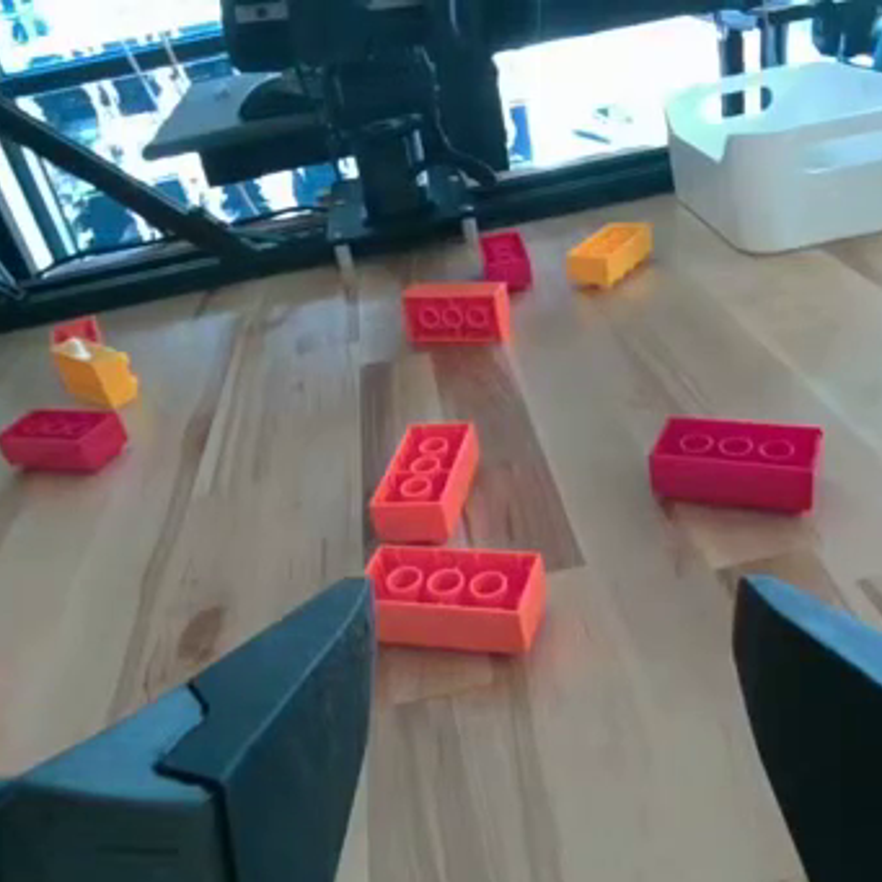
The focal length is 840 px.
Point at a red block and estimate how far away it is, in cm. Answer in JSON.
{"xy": [735, 464], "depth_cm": 33.1}
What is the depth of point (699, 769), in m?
0.25
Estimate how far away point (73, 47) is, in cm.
342.7
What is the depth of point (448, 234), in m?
0.71
